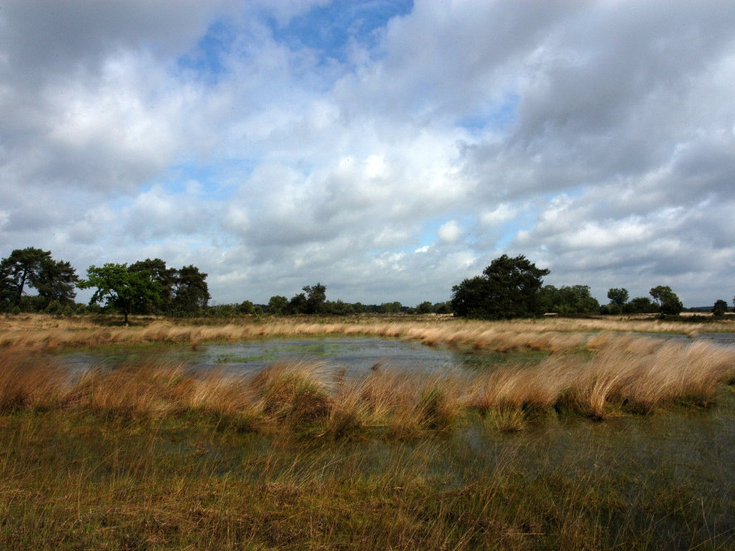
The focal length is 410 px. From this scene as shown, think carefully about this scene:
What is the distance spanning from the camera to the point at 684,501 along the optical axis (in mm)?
4178

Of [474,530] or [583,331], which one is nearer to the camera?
[474,530]

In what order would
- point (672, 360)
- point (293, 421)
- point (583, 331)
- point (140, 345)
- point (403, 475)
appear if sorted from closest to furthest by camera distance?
point (403, 475), point (293, 421), point (672, 360), point (140, 345), point (583, 331)

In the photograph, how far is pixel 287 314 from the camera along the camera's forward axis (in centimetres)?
6563

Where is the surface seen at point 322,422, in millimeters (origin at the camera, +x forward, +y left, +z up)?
(6955, 763, -2510)

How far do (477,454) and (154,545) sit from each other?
4.00m

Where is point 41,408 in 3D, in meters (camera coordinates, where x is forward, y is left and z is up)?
(7.72, 6.17, -2.52)

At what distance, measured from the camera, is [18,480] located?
4.24 metres

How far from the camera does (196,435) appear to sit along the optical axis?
646cm

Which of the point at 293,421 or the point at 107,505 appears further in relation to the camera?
the point at 293,421

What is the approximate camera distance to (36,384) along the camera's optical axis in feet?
26.8

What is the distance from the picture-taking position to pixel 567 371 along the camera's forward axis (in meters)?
9.41

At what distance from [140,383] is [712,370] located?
516 inches

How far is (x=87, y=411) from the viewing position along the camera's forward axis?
7.45m

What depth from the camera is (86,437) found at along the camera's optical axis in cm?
613

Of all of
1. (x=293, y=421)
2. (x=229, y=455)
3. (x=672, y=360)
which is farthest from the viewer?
(x=672, y=360)

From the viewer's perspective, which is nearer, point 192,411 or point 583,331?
point 192,411

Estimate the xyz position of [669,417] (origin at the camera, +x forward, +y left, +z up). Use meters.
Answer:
(7.48, -5.54, -2.61)

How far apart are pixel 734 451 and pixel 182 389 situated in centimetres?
921

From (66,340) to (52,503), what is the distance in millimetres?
20321

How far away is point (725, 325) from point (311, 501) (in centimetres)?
4832

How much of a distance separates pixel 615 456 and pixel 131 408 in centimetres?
776

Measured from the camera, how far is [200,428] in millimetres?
6813
